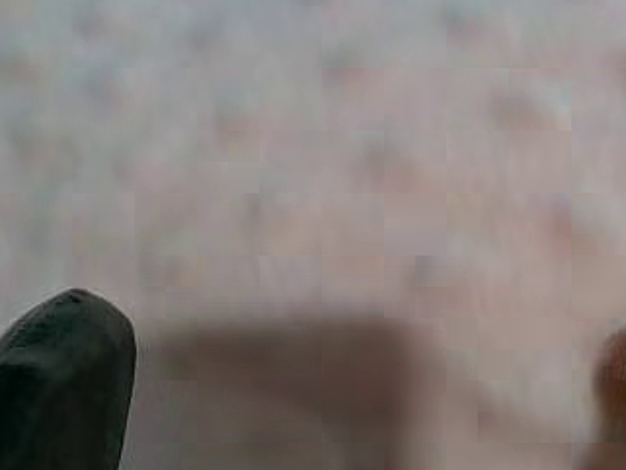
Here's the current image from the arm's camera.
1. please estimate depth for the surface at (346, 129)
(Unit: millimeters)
about 118 millimeters
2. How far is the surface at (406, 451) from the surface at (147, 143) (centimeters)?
about 6.5 centimeters
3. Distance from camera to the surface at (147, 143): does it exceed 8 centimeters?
yes
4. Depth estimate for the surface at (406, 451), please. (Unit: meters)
about 0.109 meters
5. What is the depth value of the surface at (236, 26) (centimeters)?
about 13.6 centimeters
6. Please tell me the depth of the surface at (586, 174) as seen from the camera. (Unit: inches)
about 4.2 inches
